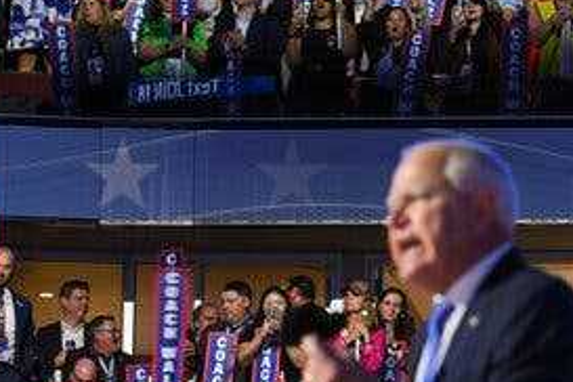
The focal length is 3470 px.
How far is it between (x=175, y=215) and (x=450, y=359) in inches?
785

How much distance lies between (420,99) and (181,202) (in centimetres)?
222

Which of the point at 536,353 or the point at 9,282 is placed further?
the point at 9,282

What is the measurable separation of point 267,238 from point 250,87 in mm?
3067

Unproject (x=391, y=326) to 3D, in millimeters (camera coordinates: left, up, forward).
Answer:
(-648, -835, 21430)

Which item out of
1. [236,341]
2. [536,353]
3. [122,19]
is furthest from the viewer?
[122,19]

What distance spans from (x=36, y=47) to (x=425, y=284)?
19788mm

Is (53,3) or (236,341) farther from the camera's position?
(53,3)

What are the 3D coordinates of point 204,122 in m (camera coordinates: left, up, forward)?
(0.62, 0.51, 26.07)

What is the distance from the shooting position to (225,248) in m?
28.7

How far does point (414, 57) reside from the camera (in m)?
24.9

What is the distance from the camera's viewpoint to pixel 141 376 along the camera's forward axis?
22.2m

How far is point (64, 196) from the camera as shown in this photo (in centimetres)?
2673

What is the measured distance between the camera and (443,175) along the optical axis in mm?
6256

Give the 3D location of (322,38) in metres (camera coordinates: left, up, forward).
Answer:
(-0.26, 1.09, 24.91)

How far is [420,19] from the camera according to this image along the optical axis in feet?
81.0

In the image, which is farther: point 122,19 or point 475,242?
point 122,19

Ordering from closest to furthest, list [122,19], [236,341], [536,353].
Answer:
[536,353] → [236,341] → [122,19]

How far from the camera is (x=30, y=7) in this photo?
25703 millimetres

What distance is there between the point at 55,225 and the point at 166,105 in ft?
8.28

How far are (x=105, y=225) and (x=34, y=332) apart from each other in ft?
13.9

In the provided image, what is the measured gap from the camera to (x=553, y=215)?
26207mm

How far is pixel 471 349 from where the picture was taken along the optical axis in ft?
20.9
